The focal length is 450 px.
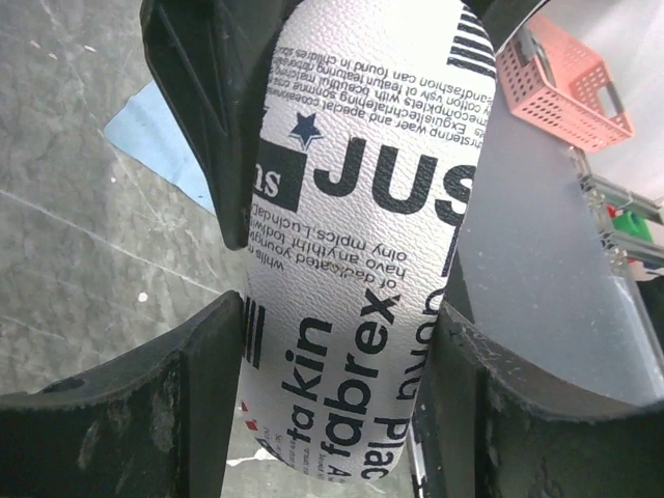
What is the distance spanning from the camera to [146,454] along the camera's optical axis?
7.9cm

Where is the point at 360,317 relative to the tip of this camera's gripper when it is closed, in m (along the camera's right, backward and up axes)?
(0.005, 0.025, -0.001)

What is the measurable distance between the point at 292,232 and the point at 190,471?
0.06m

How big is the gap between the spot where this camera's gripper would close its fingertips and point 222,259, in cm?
24.6

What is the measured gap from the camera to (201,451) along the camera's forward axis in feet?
0.35

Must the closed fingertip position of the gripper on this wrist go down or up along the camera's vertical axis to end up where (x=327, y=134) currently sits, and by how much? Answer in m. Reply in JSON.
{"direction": "up", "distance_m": 0.047}

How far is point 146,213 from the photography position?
0.36m

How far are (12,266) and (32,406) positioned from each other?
11.74 inches

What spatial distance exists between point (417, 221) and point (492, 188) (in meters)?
0.57

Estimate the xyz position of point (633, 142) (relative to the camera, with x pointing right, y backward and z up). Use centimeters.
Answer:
(105.5, -149.6, 37.2)

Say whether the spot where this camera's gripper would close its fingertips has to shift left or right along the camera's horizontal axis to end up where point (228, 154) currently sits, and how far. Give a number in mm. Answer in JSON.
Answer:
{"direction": "left", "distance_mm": 34}

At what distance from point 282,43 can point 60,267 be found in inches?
10.69

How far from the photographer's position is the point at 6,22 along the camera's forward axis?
0.37 m

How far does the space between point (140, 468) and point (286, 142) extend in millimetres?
78

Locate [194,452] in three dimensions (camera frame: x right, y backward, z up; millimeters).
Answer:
(-30, -101, -45)

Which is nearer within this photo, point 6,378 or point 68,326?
point 6,378

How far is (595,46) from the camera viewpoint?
1.19 m

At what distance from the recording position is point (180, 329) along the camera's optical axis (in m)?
0.11

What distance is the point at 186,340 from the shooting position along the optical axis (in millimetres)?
103

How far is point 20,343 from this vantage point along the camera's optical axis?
0.935 ft

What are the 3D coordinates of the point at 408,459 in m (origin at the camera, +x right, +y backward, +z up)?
(0.068, -0.391, -0.186)

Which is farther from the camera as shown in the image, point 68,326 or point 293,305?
point 68,326

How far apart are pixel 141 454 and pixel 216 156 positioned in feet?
0.30

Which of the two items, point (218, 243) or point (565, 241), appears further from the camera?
point (565, 241)

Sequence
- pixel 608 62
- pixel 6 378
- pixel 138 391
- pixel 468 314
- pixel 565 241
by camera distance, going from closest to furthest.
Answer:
pixel 138 391 < pixel 6 378 < pixel 468 314 < pixel 565 241 < pixel 608 62

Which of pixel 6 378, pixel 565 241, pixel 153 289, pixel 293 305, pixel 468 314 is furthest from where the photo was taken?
pixel 565 241

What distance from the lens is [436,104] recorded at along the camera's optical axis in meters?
0.11
